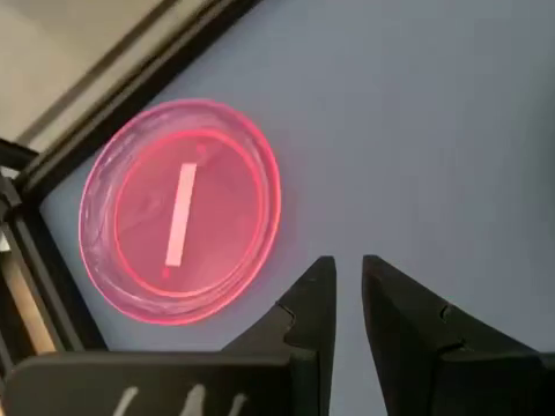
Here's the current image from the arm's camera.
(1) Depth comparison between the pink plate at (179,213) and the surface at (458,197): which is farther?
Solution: pink plate at (179,213)
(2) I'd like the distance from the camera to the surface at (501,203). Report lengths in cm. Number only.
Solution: 20.7
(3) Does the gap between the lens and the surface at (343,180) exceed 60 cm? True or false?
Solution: False
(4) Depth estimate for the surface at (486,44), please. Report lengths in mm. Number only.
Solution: 230
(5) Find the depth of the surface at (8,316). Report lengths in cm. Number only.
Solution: 29.4
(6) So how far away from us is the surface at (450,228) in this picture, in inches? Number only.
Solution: 8.4
